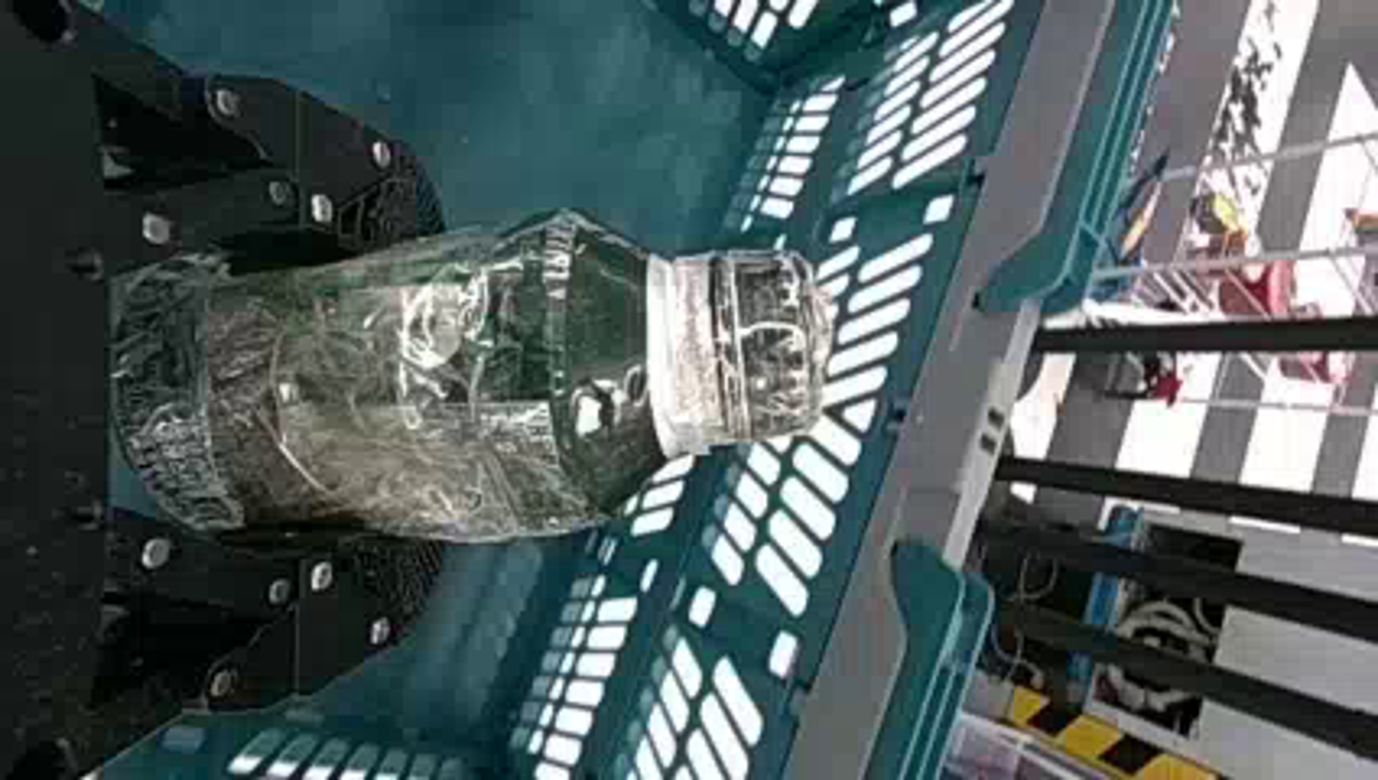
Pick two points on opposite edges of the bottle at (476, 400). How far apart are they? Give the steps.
Real span ~ 6.6 cm
Edges: (456, 231), (494, 538)
Apparent span = sqrt((494 - 456)**2 + (538 - 231)**2) = 309 px
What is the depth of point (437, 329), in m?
0.137
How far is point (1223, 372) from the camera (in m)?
2.264
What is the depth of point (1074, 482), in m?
1.423
